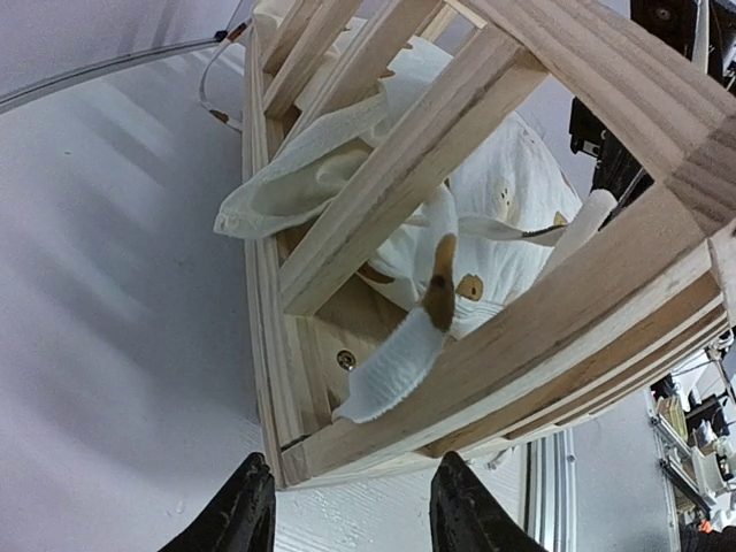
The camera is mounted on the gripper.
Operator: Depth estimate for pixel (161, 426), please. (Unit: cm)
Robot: approximately 22.3 centimeters
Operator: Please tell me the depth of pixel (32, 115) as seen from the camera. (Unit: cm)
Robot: approximately 28.7 centimeters
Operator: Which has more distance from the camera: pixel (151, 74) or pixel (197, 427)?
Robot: pixel (151, 74)
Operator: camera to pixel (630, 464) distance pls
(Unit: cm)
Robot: approximately 53.2 centimeters
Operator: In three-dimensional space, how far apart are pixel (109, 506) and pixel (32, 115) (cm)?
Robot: approximately 37.4 centimeters
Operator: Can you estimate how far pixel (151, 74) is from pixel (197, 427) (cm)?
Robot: approximately 45.9 centimeters
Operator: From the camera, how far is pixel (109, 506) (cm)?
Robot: approximately 17.1 centimeters
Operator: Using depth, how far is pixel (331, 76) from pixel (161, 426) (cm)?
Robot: approximately 23.9 centimeters
